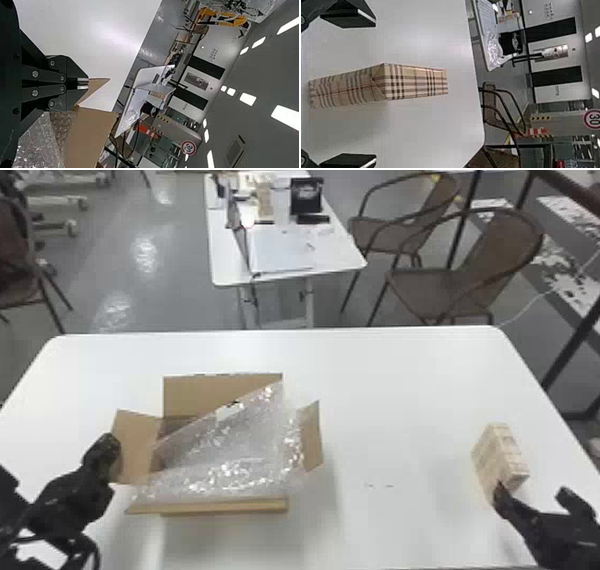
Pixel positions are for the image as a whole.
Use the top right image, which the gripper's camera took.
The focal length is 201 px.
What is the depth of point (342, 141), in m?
0.249
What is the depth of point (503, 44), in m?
1.564
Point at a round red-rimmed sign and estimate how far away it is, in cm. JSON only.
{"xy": [595, 119], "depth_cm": 422.7}
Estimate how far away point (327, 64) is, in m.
0.239
